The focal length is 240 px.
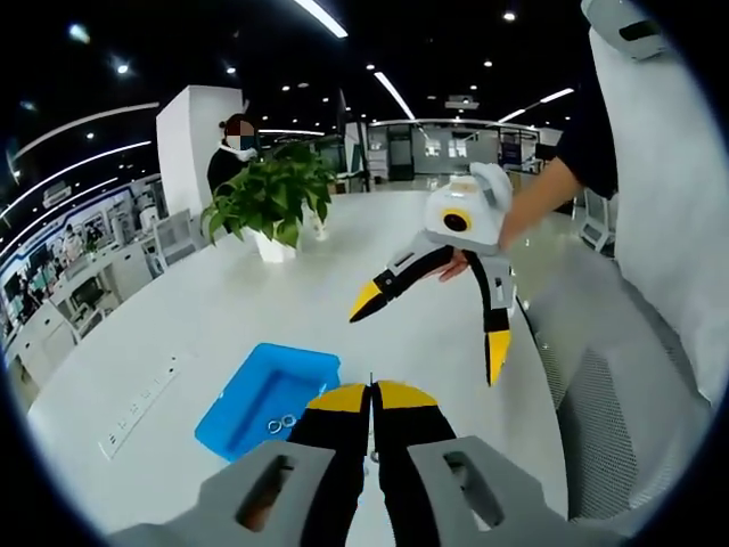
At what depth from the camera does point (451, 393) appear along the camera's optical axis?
0.841ft

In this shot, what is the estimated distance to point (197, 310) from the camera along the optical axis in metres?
0.467

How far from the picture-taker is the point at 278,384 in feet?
0.942

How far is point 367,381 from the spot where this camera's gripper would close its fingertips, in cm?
19.2

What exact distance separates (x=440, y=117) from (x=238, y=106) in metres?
4.479

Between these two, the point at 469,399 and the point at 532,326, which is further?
the point at 532,326

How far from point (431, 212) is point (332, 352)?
9.64 inches

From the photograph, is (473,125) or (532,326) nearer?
(532,326)

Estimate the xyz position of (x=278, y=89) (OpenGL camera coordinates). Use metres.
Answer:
(-1.556, 3.188, -3.010)

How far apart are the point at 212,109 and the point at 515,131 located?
6198mm

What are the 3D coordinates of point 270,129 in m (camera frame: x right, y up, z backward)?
(-2.135, 3.155, -4.215)

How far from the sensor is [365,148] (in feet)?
5.856

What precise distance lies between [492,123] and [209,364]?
649.0 centimetres

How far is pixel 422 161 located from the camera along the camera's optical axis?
5281 mm

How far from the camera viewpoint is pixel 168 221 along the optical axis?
5.490 ft

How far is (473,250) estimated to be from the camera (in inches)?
8.67

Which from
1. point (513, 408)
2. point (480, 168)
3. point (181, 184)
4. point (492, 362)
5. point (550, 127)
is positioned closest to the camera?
point (492, 362)

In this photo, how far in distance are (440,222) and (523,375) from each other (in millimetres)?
236

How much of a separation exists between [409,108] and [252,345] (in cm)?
602.6

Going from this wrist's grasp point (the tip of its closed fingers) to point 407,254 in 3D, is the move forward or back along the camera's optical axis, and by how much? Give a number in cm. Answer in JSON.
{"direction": "forward", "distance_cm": 14.6}

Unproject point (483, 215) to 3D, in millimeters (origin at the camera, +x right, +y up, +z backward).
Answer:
(98, 50, -185)

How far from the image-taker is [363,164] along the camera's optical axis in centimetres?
184.7

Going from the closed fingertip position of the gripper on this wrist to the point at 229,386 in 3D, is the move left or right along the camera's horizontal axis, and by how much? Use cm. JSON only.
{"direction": "left", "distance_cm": 16.7}

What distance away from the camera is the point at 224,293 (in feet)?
1.758

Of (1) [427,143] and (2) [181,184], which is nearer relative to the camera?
(2) [181,184]

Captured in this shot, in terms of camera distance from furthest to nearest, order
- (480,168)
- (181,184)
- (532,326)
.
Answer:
(181,184) > (532,326) > (480,168)

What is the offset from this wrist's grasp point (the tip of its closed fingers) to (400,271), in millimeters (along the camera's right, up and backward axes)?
(30, 62, -137)
